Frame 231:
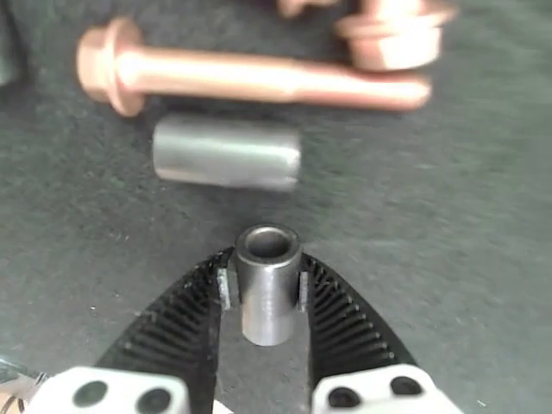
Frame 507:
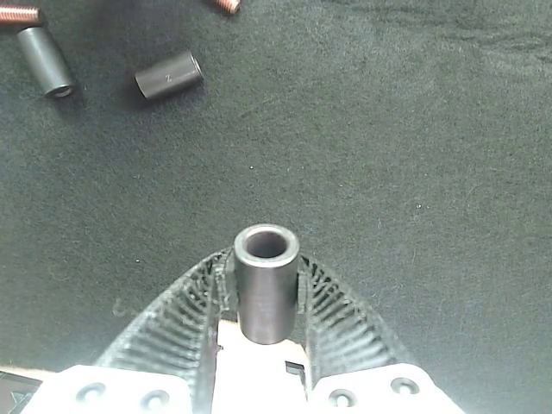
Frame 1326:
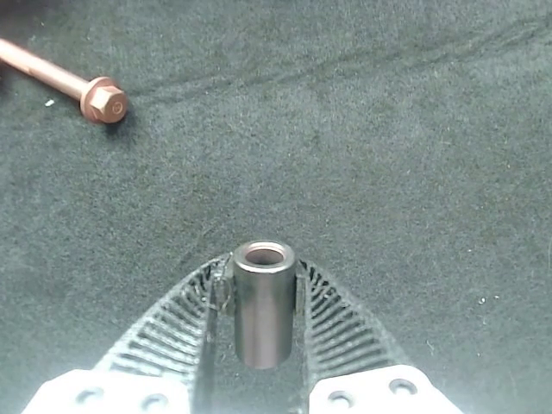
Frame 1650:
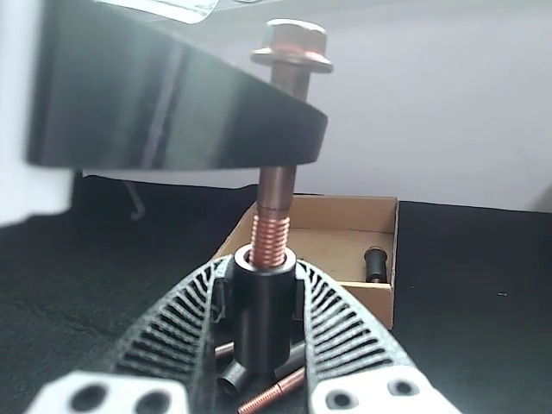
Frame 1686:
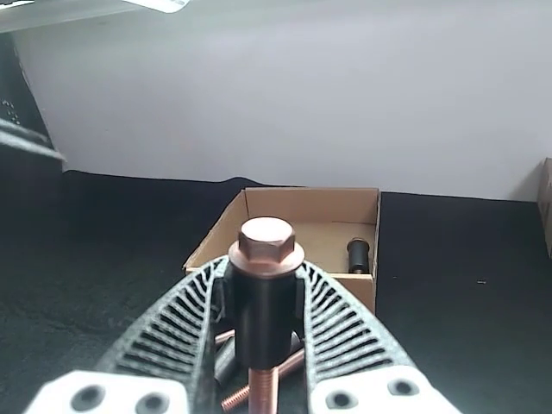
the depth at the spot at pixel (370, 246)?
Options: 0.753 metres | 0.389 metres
0.389 metres
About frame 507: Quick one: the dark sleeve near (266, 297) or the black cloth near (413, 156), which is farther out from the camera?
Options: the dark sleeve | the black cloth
the black cloth
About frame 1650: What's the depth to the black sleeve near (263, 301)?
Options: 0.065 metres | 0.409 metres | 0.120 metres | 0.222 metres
0.120 metres
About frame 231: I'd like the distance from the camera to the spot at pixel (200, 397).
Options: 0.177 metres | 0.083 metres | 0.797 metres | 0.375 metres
0.083 metres
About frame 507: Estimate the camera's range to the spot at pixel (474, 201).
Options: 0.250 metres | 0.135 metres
0.250 metres
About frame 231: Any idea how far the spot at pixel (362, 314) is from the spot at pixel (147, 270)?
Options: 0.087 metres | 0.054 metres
0.087 metres
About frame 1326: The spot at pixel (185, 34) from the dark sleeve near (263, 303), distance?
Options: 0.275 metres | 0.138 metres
0.138 metres
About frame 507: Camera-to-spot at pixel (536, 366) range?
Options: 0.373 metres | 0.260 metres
0.260 metres
